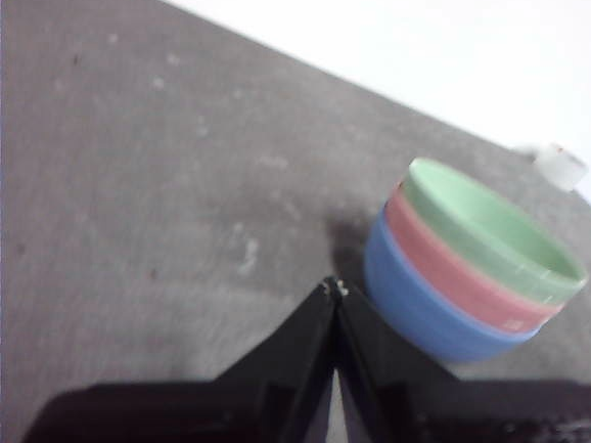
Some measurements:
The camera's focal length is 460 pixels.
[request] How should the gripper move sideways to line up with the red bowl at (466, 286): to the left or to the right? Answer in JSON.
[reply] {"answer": "right"}
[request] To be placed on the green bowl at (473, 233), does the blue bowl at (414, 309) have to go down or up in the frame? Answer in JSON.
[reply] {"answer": "up"}
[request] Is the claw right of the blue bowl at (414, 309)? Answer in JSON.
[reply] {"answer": false}
